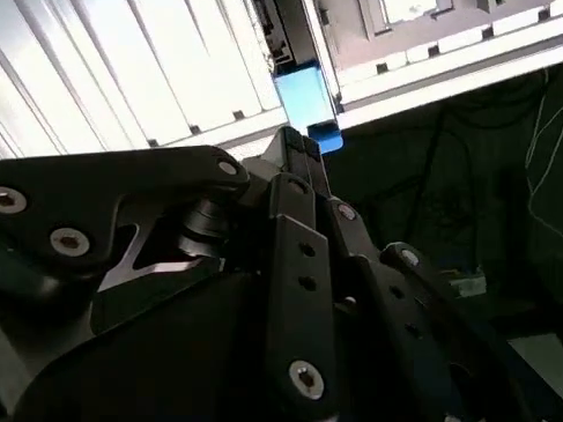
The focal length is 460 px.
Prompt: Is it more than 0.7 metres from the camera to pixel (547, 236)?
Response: Yes

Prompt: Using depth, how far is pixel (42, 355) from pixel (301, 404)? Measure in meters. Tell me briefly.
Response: Straight-line distance, pixel (42, 355) to pixel (301, 404): 0.037 metres.

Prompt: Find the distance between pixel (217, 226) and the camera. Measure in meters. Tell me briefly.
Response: Along the camera's viewing axis, pixel (217, 226) is 0.111 metres out.

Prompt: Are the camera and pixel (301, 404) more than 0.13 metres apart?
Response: No

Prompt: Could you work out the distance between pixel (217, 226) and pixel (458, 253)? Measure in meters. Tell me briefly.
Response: Going straight from pixel (217, 226) to pixel (458, 253) covers 1.523 metres.

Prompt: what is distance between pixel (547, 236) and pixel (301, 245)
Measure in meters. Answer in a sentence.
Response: Taking depth into account, pixel (547, 236) and pixel (301, 245) are 1.631 metres apart.

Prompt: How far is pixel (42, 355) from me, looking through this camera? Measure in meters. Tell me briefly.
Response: The picture puts pixel (42, 355) at a depth of 0.064 metres.

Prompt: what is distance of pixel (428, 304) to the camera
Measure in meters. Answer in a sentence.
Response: The estimated depth of pixel (428, 304) from the camera is 0.111 metres.

